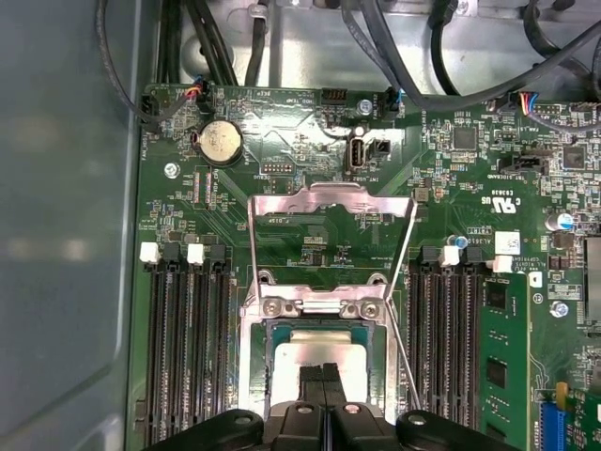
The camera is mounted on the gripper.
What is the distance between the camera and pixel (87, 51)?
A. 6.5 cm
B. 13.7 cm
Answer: B
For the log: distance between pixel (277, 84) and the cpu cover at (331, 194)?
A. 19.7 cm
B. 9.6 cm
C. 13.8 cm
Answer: B
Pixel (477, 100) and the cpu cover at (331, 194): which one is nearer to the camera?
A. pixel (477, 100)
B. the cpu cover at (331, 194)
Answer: B
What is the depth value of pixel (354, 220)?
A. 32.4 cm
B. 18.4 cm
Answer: B
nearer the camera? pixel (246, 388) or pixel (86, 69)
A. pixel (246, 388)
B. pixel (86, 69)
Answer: B
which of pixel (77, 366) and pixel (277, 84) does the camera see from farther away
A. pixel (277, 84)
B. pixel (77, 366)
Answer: A
